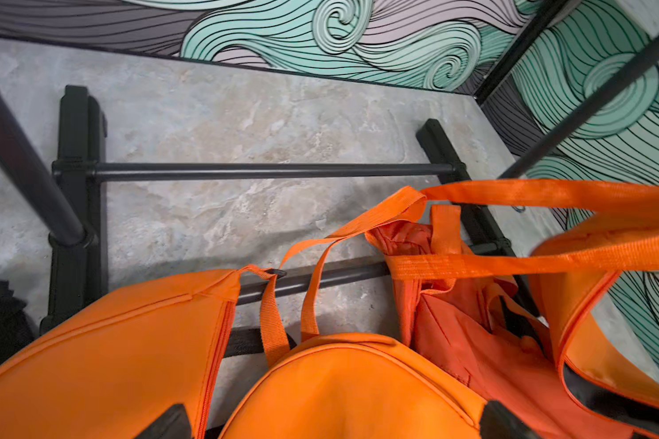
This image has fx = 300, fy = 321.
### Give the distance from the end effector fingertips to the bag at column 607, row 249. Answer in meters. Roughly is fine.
Around 0.23 metres, I'd say.

